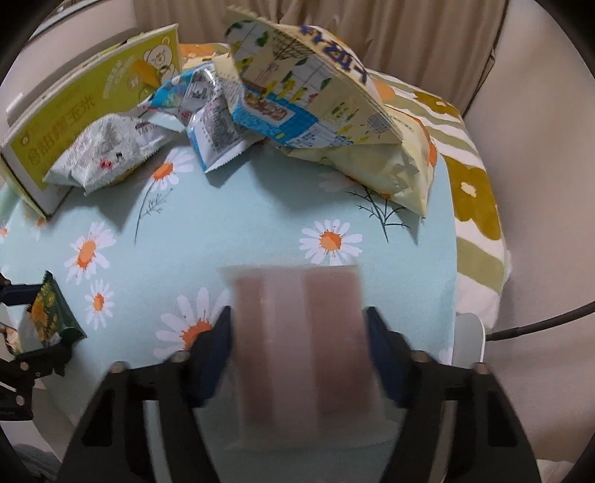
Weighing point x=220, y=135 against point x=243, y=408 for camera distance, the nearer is point x=243, y=408.
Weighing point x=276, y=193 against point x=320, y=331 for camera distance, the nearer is point x=320, y=331.
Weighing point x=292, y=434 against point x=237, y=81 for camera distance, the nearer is point x=292, y=434.
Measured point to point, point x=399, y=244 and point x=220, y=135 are 15.2 cm apart.
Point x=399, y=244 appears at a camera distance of 14.2 cm.
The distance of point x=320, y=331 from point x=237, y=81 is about 14.7 cm.
